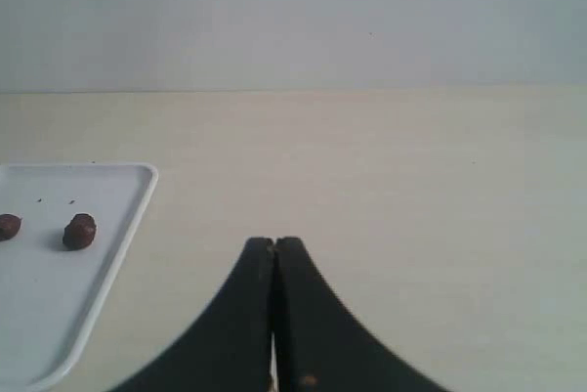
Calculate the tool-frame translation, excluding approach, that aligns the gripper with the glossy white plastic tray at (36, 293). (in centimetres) The alignment correction needed for the glossy white plastic tray at (36, 293) in the gripper's frame is 17.8 centimetres left and 17.0 centimetres down.
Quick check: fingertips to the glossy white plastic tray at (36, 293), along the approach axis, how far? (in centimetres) I'd say 20.8 centimetres.
